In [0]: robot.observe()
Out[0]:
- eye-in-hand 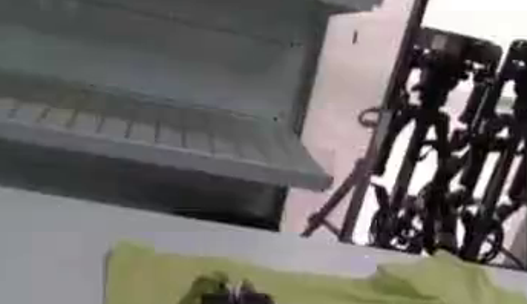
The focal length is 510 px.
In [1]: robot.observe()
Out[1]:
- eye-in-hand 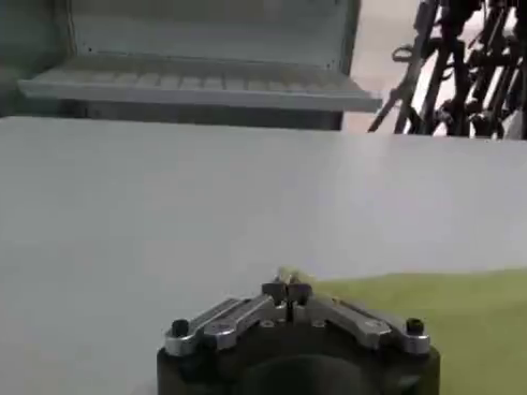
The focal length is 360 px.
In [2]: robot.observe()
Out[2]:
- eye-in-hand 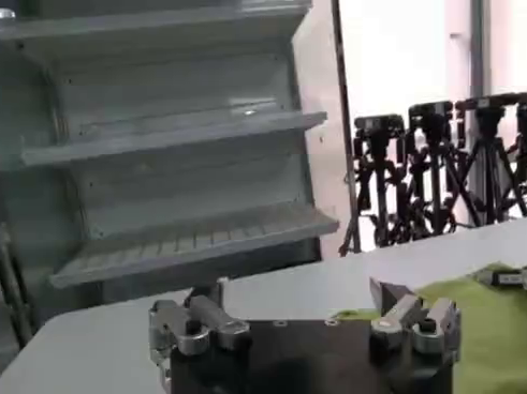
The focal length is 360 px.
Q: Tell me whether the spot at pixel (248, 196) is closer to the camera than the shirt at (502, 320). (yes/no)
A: No.
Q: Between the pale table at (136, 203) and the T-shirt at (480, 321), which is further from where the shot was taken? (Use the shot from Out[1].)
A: The pale table.
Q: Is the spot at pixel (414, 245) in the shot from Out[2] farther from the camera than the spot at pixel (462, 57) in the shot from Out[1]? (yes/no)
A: No.
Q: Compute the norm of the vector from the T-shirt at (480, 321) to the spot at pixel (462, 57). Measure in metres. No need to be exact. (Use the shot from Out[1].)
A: 1.0 meters.
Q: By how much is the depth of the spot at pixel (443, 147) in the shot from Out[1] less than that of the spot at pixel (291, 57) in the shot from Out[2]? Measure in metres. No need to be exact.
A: 1.0 meters.
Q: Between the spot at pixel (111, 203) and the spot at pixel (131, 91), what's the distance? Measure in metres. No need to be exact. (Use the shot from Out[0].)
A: 0.3 meters.
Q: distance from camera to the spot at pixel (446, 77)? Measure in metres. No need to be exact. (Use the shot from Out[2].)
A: 1.8 meters.
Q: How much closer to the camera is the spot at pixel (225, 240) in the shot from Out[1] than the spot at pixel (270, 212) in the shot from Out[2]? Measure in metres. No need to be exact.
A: 1.1 meters.
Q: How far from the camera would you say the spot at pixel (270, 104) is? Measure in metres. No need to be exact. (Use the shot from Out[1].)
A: 0.9 meters.
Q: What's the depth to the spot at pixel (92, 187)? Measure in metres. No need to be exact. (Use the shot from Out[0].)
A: 1.3 meters.
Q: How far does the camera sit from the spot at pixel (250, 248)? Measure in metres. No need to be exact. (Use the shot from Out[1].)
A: 0.3 meters.
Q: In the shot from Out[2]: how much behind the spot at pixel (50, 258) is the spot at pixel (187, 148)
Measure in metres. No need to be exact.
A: 0.3 meters.
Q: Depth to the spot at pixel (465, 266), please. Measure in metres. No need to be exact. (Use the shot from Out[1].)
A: 0.3 meters.
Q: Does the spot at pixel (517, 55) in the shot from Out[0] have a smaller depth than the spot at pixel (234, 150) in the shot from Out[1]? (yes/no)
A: No.
